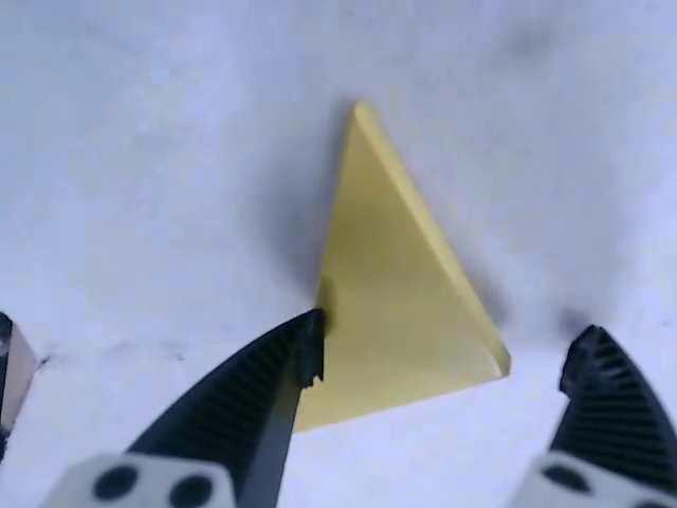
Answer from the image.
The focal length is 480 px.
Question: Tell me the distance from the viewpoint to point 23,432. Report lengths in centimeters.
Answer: 17.8 centimeters.

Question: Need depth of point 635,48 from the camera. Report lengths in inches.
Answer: 3.5 inches.

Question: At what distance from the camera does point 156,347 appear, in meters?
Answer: 0.143 meters.

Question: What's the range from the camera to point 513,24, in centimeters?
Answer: 8.9 centimeters.

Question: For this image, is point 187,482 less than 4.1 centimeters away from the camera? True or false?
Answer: False.

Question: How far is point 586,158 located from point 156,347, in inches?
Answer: 4.9 inches.

